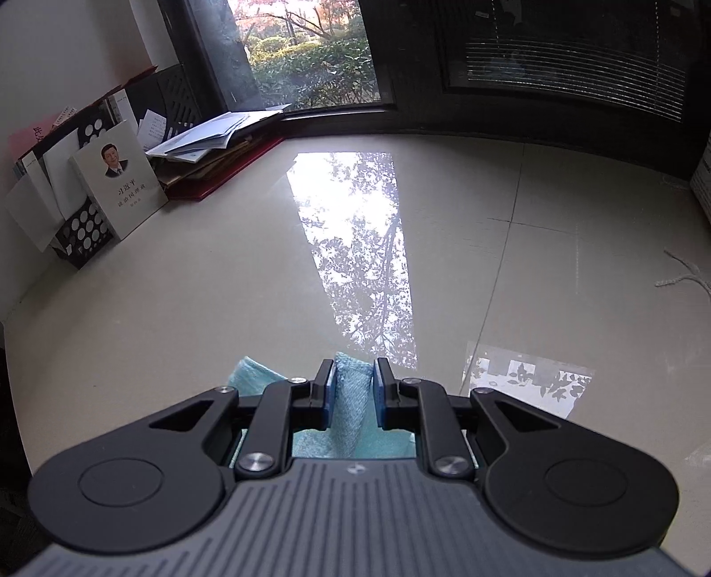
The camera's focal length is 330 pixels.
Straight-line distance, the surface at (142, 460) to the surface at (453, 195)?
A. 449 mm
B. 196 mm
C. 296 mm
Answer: A
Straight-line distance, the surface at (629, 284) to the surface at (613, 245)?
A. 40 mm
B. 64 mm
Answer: B
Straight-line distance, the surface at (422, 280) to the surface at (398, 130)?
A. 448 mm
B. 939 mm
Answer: A
